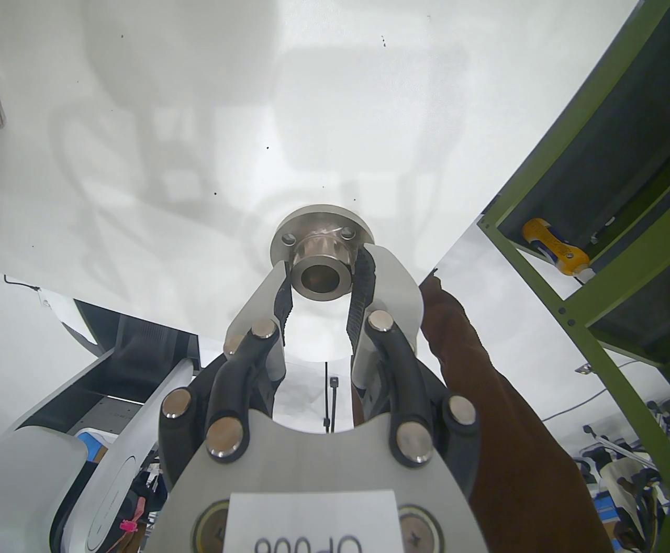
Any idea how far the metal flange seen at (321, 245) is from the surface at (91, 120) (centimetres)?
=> 11.7
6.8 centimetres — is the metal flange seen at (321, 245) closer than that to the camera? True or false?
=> False
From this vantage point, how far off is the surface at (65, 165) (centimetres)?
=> 11.9
